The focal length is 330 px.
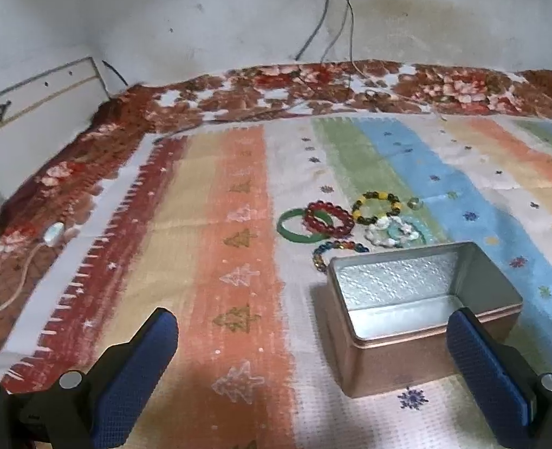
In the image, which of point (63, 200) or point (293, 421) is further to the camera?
point (63, 200)

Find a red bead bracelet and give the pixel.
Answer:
(329,217)

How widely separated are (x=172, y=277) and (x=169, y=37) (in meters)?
1.08

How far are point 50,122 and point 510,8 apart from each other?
175.2cm

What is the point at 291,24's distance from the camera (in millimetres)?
1051

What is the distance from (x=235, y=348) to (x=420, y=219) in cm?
30.4

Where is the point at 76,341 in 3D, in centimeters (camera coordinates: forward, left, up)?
(28.0, 20.6, -11.8)

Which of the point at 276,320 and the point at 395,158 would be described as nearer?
the point at 276,320

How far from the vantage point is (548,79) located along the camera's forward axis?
2.992ft

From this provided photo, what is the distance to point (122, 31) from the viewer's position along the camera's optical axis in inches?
41.14

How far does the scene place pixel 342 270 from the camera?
0.911 feet

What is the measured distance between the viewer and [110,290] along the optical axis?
1.154 feet

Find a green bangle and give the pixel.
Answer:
[293,226]

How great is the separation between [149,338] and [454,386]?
0.792ft

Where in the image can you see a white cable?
[25,283]

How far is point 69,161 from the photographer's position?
70.4cm

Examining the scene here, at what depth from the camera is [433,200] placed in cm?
46.4

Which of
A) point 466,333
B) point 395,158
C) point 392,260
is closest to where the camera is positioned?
point 466,333

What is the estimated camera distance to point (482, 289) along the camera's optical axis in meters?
0.25

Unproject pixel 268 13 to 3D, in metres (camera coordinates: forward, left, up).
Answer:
(1.031, 0.044, 0.760)
